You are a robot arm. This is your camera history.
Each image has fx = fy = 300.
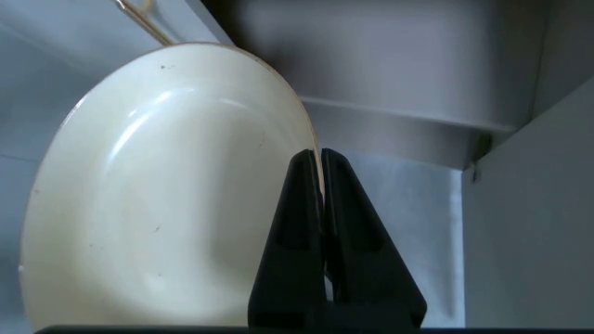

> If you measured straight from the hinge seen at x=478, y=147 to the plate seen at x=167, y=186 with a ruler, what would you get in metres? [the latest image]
0.595
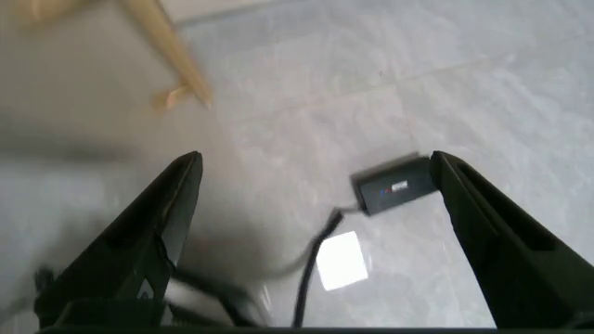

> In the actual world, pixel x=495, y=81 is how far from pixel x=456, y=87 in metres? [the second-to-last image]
0.052
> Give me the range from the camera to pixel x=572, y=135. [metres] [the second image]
0.803
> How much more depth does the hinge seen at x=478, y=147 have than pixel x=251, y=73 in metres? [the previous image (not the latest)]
0.445
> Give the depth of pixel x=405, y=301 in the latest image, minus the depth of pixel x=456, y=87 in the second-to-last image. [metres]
0.292
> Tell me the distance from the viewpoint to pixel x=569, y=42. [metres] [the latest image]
0.824
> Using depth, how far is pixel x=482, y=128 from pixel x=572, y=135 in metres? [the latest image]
0.248
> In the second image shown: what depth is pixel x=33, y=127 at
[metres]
0.736
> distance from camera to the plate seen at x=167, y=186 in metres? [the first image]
0.157
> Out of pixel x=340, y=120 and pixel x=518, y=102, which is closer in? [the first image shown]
pixel x=518, y=102
